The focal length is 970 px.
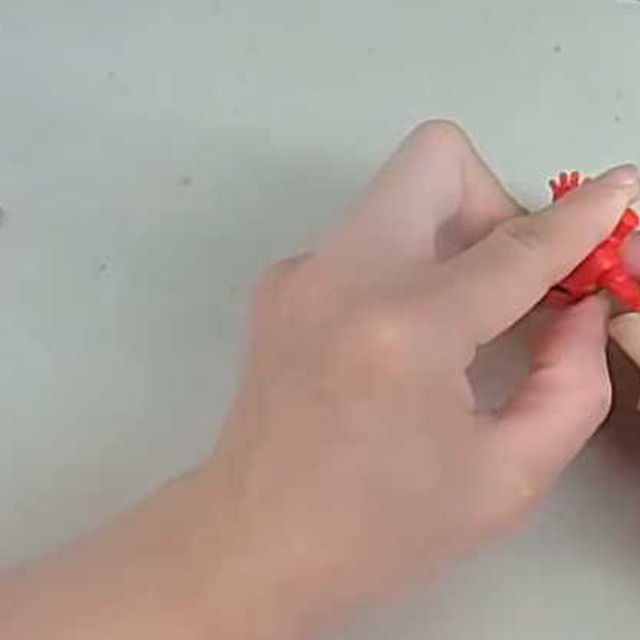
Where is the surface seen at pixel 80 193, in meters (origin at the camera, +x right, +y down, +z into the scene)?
(-0.076, -0.040, 0.308)

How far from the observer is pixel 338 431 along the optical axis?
0.207m

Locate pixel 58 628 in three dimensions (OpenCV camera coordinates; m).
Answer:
(-0.061, 0.072, 0.234)

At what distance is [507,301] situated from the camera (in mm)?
211

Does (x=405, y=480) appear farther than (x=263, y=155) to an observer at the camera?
No

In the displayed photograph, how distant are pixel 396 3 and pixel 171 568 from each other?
0.193 meters

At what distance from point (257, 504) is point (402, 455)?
3.6 centimetres

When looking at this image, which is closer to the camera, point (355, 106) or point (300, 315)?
point (300, 315)

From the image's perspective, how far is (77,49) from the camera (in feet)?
1.031

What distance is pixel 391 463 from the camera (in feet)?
0.678

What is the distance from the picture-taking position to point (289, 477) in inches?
8.41

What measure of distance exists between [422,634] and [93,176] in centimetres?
17.3

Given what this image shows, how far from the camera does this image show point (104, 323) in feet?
0.992

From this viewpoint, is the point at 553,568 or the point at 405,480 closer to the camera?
the point at 405,480

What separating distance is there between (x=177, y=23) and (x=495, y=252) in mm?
158

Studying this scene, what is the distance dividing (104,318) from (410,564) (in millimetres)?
133

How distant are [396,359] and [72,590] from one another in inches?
4.00

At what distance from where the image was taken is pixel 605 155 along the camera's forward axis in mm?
311

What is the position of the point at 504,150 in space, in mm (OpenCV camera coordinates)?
(59, -55, 309)

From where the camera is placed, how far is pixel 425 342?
0.654 feet

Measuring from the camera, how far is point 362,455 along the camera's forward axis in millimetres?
207
